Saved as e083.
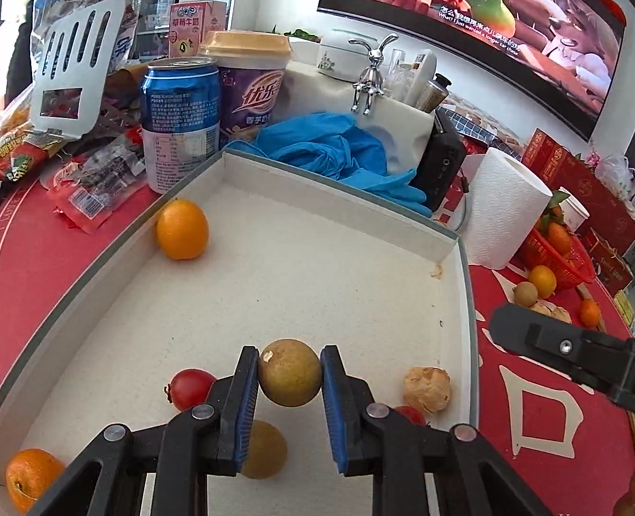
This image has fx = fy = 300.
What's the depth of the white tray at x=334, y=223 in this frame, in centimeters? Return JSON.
{"estimate_cm": 24.2}

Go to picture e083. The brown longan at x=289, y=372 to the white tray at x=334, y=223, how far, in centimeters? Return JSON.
{"estimate_cm": 15.9}

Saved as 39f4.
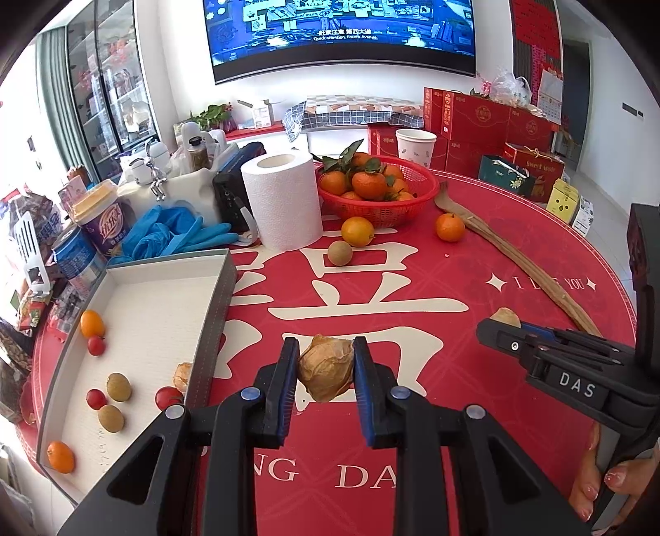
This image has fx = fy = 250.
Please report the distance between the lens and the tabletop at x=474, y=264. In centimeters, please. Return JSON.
{"estimate_cm": 25.3}

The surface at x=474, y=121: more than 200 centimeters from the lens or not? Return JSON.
{"estimate": false}

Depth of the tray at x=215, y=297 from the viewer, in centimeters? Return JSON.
{"estimate_cm": 20.9}

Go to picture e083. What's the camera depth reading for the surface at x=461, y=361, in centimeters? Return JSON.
{"estimate_cm": 15.0}

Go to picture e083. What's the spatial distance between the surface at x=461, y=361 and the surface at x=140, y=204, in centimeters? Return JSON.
{"estimate_cm": 26.1}

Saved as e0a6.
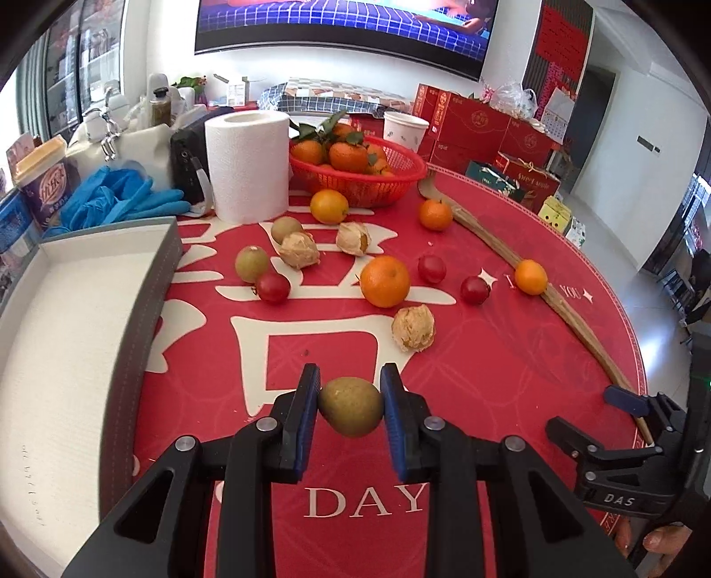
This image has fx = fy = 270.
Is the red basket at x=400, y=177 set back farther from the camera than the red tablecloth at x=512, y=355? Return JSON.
{"estimate": true}

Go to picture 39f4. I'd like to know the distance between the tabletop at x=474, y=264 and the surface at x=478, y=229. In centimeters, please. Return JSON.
{"estimate_cm": 6.7}

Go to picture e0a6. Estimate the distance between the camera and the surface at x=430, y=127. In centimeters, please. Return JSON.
{"estimate_cm": 123.7}

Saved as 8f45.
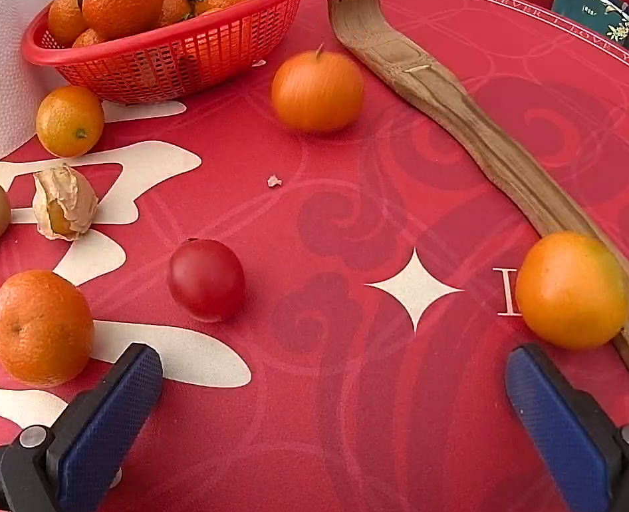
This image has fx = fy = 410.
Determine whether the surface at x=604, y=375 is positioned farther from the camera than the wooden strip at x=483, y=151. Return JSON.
{"estimate": false}

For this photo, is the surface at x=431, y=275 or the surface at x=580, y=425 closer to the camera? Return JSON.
{"estimate": "surface at x=580, y=425"}

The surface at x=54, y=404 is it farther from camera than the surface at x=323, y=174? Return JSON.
{"estimate": false}

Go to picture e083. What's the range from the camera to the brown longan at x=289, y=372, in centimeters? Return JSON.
{"estimate_cm": 10.3}

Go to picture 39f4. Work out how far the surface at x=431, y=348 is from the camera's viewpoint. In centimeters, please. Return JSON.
{"estimate_cm": 19.2}

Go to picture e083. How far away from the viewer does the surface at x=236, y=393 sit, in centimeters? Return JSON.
{"estimate_cm": 8.3}

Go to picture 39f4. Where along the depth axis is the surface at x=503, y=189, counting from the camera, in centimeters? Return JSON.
{"estimate_cm": 38.7}

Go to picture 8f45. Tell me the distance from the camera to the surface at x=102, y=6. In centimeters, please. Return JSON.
{"estimate_cm": 14.4}

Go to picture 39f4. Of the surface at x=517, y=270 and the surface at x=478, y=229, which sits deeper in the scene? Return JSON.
{"estimate": "surface at x=478, y=229"}

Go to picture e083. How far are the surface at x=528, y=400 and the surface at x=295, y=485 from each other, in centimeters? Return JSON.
{"estimate_cm": 18.7}

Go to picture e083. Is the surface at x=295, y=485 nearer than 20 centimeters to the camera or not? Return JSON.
{"estimate": true}

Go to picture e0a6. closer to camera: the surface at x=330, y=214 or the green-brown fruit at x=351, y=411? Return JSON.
{"estimate": "green-brown fruit at x=351, y=411"}

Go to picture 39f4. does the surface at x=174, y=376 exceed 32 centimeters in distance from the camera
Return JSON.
{"estimate": false}

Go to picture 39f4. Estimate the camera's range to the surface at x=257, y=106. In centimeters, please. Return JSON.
{"estimate_cm": 137.8}

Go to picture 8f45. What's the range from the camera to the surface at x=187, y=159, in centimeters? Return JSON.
{"estimate_cm": 16.5}

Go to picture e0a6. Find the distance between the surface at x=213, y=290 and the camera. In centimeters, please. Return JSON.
{"estimate_cm": 18.8}

